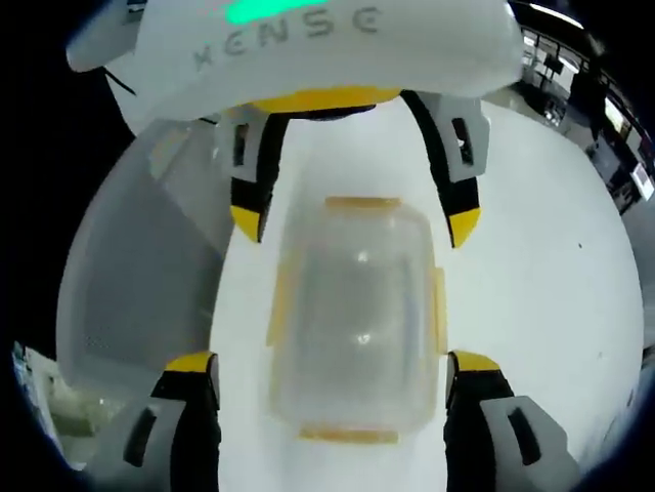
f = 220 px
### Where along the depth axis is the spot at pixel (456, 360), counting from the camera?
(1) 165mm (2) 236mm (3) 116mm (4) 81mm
4

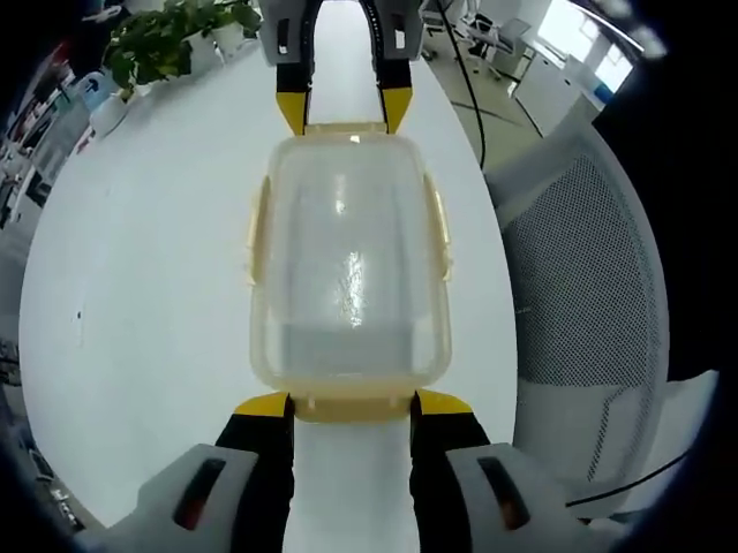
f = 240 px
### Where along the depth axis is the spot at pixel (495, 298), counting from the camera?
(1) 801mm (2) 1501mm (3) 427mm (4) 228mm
4

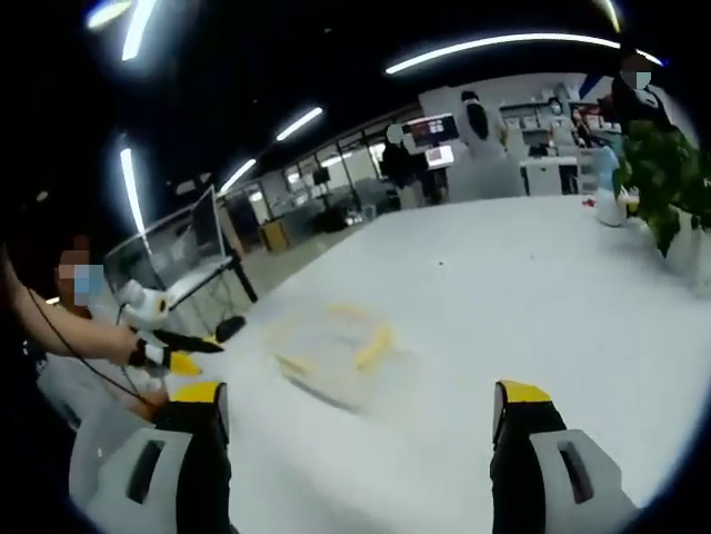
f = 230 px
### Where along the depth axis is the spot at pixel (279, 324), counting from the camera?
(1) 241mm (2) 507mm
2

